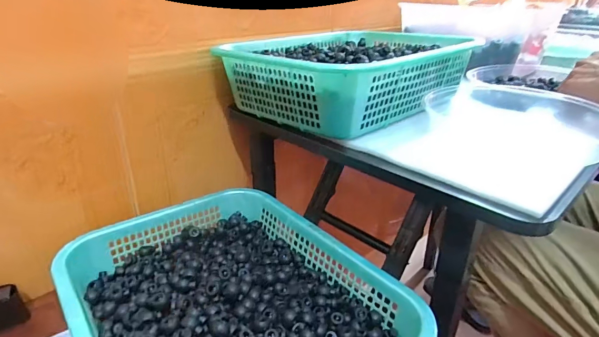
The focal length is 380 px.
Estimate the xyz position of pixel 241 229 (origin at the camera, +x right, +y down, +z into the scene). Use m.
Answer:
(-0.088, 0.093, 0.584)

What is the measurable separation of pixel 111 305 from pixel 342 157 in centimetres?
32.2

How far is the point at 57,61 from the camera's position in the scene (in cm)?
46.8

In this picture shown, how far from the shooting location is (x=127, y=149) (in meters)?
0.559

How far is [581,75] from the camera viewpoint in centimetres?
54.0

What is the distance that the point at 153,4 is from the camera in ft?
1.688

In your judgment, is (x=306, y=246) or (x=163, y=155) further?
(x=163, y=155)

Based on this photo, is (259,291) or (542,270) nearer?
(259,291)

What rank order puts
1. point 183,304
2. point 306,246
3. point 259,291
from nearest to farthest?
point 183,304 → point 259,291 → point 306,246

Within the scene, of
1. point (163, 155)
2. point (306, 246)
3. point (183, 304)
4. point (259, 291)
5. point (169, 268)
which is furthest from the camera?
point (163, 155)

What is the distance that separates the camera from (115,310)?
1.357 ft

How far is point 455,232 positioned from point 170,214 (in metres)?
0.387

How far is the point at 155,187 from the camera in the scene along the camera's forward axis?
605mm

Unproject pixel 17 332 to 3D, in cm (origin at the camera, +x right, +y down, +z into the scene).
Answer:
(-35.9, 20.9, 48.7)

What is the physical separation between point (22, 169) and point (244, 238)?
30.0cm

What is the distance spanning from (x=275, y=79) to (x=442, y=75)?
25.7 cm

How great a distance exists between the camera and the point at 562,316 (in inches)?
20.88

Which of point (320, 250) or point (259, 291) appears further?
point (320, 250)

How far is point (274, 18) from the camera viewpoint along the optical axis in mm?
683

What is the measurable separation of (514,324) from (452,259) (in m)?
0.311

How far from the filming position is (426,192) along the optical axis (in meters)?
0.439

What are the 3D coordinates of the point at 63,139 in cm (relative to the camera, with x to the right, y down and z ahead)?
(-30.5, -3.7, 49.5)

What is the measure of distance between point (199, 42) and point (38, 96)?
226 millimetres
